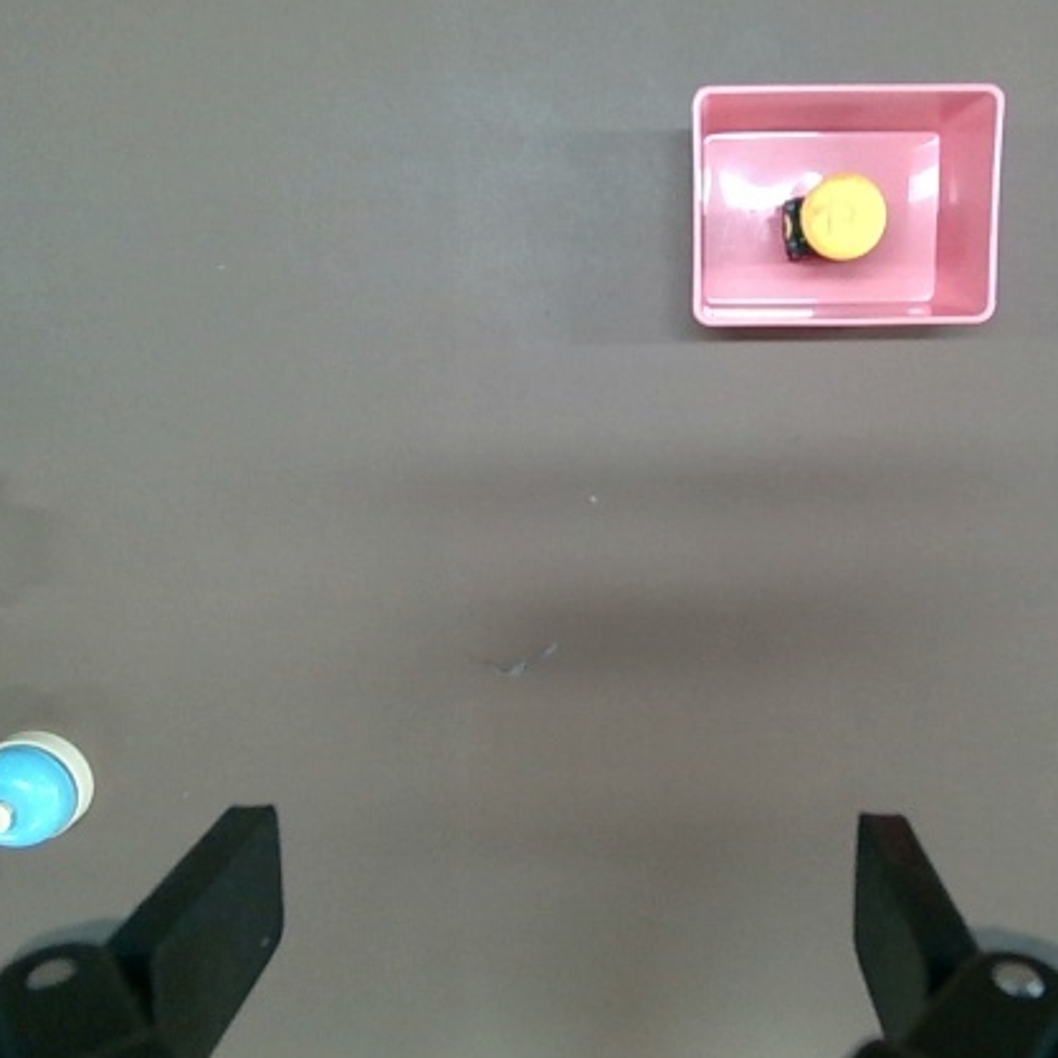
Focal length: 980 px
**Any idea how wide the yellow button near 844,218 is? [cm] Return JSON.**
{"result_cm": 4.0}

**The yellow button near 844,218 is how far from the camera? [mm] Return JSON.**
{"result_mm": 444}

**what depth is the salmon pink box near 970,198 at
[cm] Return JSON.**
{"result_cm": 48.2}

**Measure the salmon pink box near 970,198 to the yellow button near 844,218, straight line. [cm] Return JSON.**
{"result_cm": 8.3}

